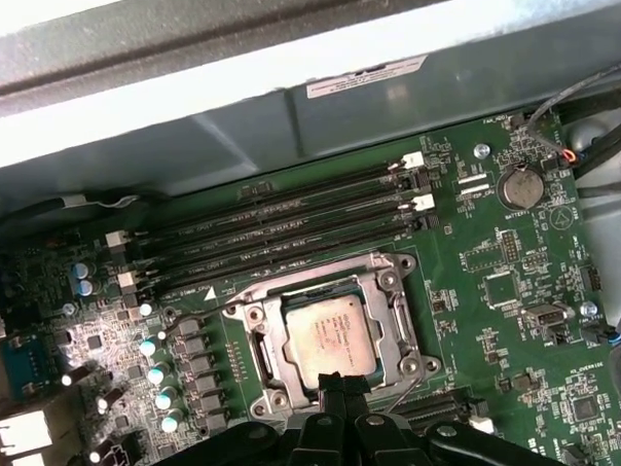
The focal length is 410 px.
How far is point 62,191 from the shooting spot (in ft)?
0.520

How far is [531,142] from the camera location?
208 millimetres

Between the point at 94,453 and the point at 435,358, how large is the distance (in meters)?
0.181

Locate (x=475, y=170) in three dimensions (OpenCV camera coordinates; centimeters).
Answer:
(8.5, -3.2, 20.9)

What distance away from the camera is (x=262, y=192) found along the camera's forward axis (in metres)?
0.210

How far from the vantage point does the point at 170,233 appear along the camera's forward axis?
211 millimetres

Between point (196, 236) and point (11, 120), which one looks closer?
point (11, 120)

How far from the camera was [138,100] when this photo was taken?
62 mm

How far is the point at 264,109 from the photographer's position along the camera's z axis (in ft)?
0.347

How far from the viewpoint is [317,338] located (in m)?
0.205

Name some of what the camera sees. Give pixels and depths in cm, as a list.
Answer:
- cover [393, 303]: 20.6 cm
- board [503, 291]: 21.0 cm
- cpu [330, 336]: 20.5 cm

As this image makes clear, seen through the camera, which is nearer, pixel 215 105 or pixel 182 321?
pixel 215 105

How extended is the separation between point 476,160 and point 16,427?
0.255 meters

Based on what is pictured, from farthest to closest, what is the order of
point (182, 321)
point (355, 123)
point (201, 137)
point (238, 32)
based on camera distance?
point (182, 321) > point (355, 123) > point (201, 137) > point (238, 32)

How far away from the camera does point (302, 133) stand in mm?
147

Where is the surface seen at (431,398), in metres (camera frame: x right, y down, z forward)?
(0.063, 0.087, 0.211)

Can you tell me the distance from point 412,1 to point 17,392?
244 mm

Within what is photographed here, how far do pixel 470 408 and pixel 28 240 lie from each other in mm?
243
